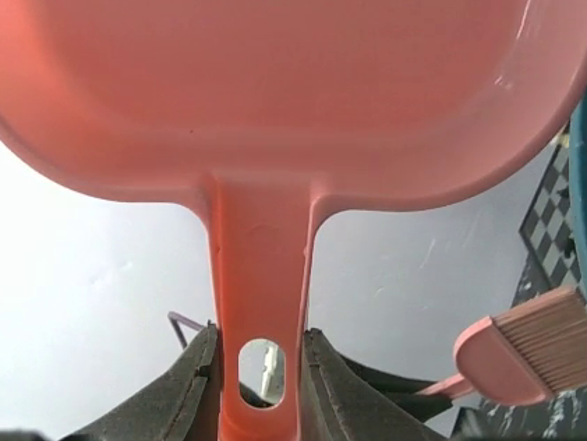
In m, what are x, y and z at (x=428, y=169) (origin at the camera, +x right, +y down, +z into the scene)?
(0.033, -0.012, 0.136)

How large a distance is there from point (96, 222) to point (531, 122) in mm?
970

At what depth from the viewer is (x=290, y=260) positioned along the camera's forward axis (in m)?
0.140

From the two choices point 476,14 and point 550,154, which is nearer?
point 476,14

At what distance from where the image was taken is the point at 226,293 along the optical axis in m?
0.140

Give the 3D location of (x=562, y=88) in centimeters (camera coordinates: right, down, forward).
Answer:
(5.7, -2.8, 12.2)

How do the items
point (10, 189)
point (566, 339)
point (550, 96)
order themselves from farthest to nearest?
point (10, 189), point (566, 339), point (550, 96)

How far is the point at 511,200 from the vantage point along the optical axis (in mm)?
907

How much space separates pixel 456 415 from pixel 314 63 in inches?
39.09

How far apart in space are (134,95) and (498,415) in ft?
2.800

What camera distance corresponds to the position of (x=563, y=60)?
0.123m

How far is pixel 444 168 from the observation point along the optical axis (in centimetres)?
13.4

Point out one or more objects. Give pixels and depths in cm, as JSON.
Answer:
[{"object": "pink dustpan", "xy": [268, 55], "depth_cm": 14.2}]

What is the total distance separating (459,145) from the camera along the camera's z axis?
13.8cm

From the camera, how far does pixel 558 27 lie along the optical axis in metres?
0.127

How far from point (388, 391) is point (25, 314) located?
828mm

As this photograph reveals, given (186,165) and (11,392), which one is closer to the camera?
(186,165)

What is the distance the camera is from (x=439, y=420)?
3.300 feet
